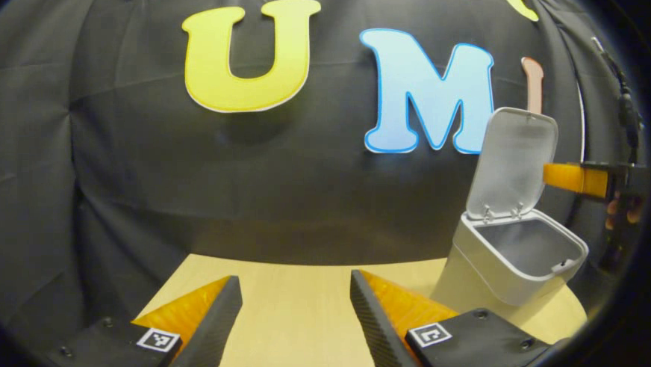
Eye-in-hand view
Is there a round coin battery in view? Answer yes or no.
No
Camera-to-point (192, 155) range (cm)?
50.3
